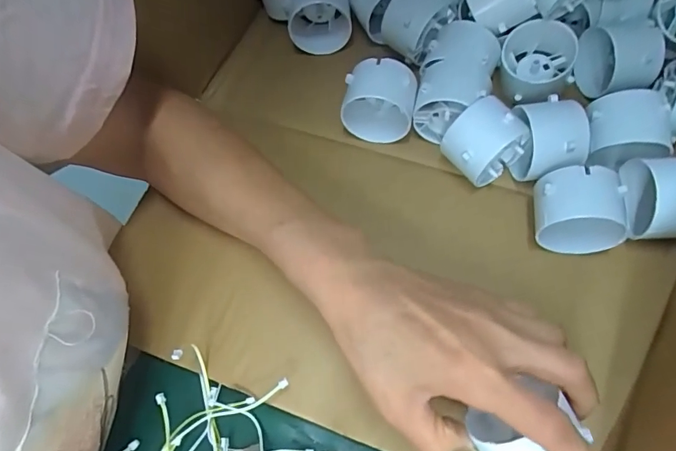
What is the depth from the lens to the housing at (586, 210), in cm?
26.4
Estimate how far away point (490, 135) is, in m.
0.269
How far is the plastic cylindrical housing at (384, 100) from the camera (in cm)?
31.3
